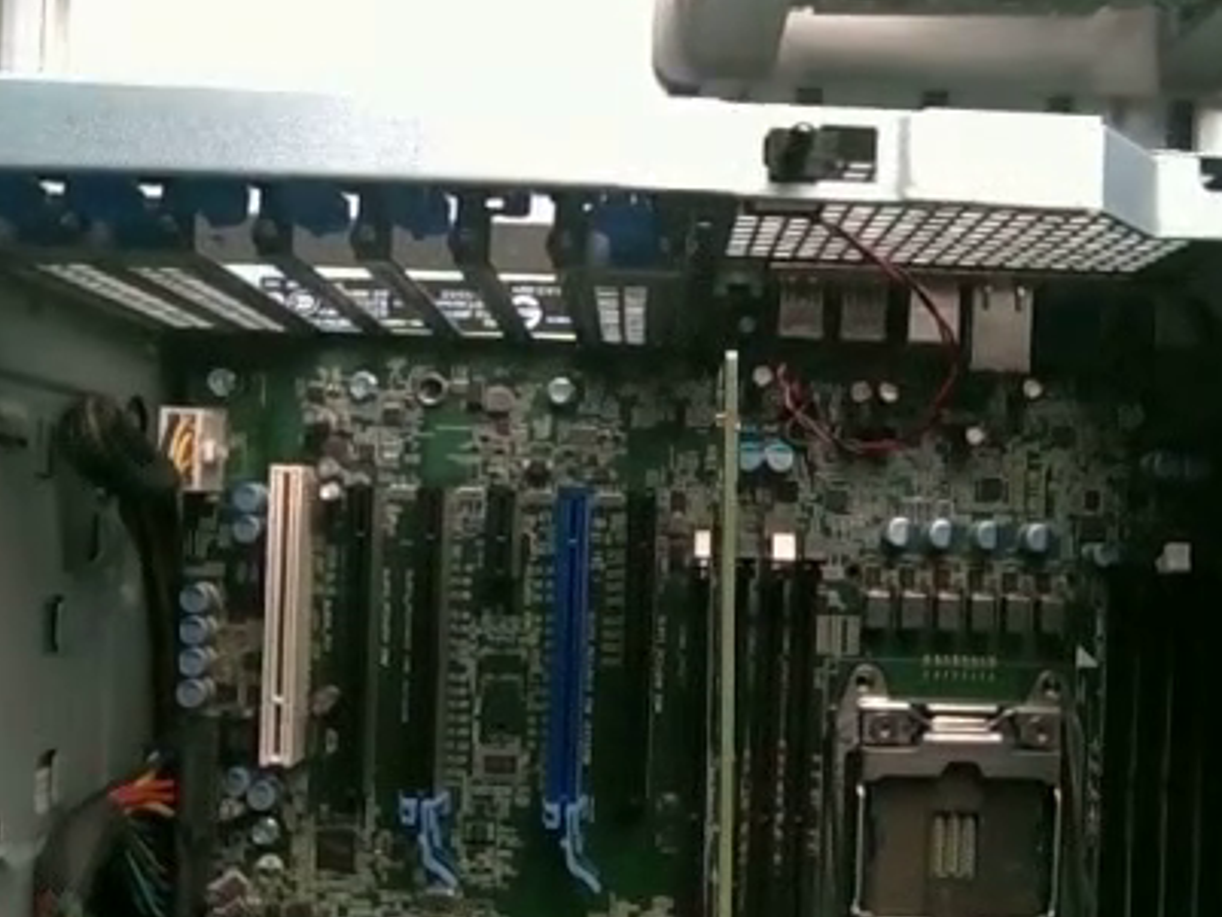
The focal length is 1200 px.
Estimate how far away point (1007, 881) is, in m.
0.356
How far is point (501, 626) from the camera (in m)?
0.357
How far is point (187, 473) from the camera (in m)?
0.331
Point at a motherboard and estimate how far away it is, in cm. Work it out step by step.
Location: (589, 659)
Edge pixels: (211, 747), (1100, 706)
Size in pixels = sqrt((1100 - 211)**2 + (747 - 706)**2) = 890 px
Physical size ~ 26.5 cm
Depth = focal length * physical size / size in pixels = 1200 * 26.5 / 890 = 35.7 cm
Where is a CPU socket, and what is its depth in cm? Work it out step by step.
Location: (955, 787)
Edge pixels: (848, 836), (1068, 836)
Size in pixels = 1068 - 848 = 220 px
Physical size ~ 6.6 cm
Depth = focal length * physical size / size in pixels = 1200 * 6.6 / 220 = 36.0 cm
